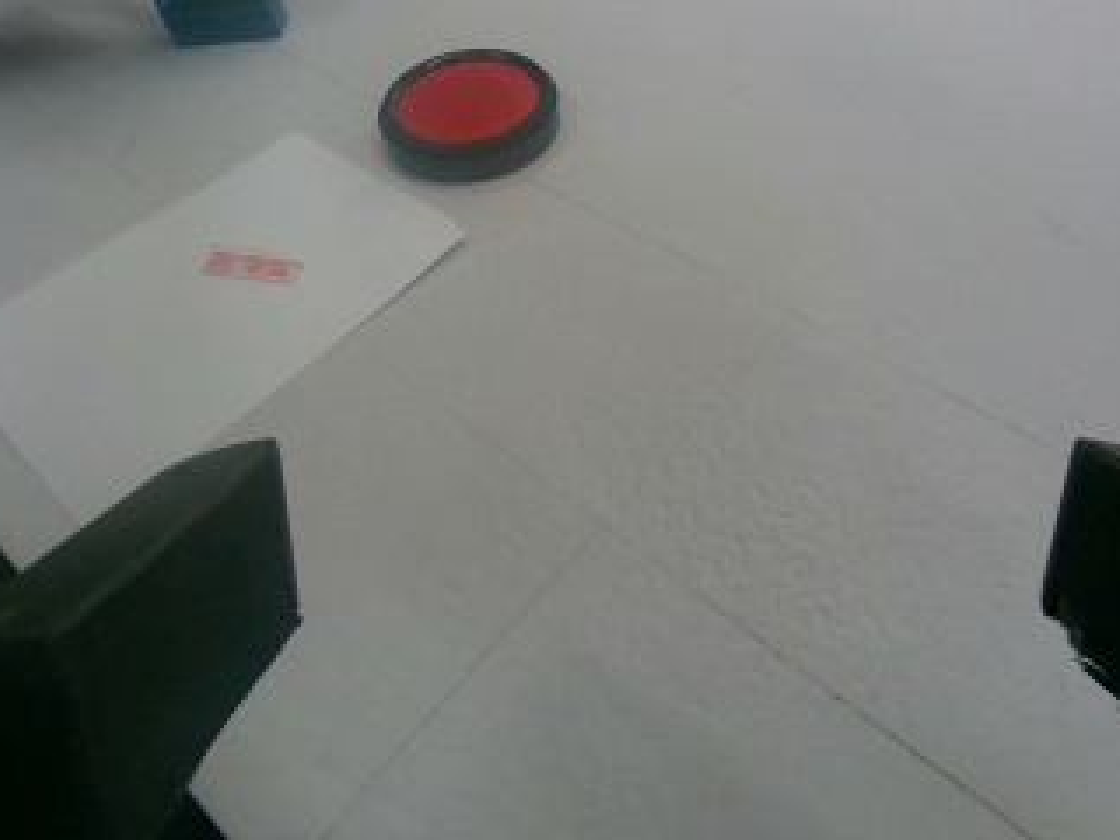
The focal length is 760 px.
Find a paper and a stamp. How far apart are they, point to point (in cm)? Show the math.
Paper: pixel (117, 365), depth ≈ 24.1 cm
Stamp: pixel (236, 264), depth ≈ 26.4 cm
Offset in the image plane ≈ 4.6 cm
Depth offset = 26.4 - 24.1 = 2.3 cm
Straight-line distance = √(offset in the image plane² + depth offset²) = √(4.6² + 2.3²) = 5.1 cm
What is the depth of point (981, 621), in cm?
17.8
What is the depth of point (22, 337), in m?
0.250
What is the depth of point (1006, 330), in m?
0.226
